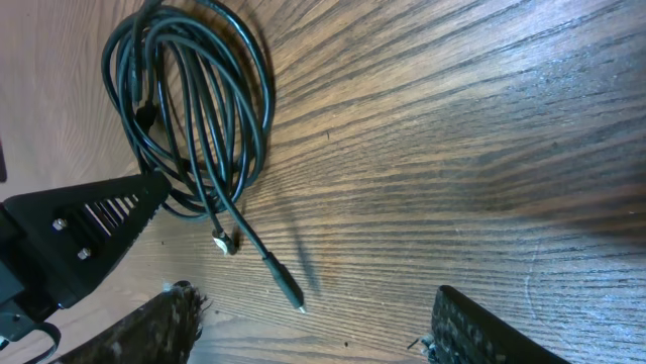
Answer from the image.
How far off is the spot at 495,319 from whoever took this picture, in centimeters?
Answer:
Around 7.2 cm.
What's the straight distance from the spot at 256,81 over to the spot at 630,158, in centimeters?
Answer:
Around 14.5 cm.
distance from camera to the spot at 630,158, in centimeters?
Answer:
Around 8.3 cm.
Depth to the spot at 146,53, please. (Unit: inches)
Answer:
Around 7.6 in.
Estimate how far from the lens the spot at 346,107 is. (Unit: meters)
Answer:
Around 0.135 m.
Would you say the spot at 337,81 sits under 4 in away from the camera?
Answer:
No.
